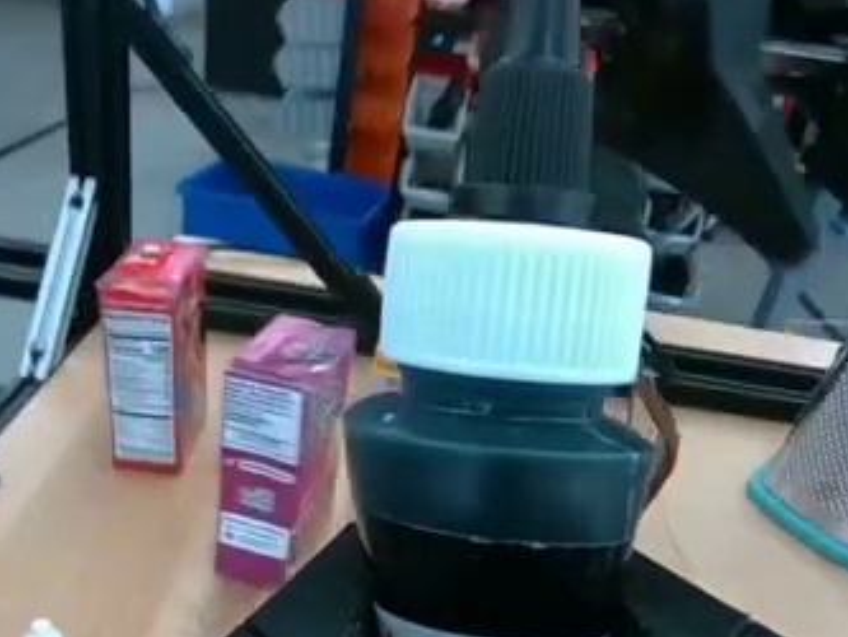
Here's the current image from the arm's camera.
Need depth of the white ribbed cap at (515, 296) from the camera. Use centimeters. Number only. 7.4
Width of the white ribbed cap at (515, 296) please. Use centimeters. Number only. 1.4
What length does the white ribbed cap at (515, 296) have, in centimeters? Number only. 2.5
